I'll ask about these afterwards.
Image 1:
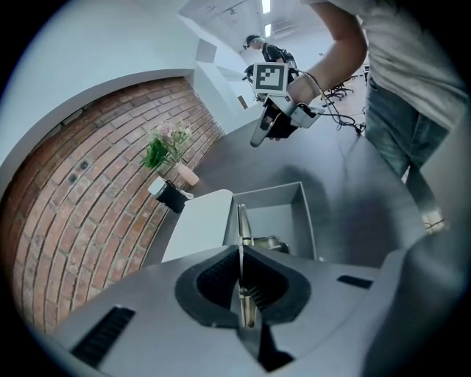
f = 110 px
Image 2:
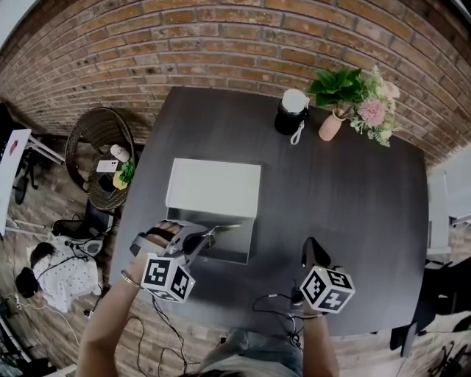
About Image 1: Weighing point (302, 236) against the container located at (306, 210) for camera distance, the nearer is the container located at (306, 210).
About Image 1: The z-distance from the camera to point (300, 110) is 0.18 metres.
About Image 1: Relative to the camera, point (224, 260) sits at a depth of 0.08 metres.
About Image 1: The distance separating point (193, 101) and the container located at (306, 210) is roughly 1.14 metres.
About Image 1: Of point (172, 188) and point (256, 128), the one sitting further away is point (172, 188).
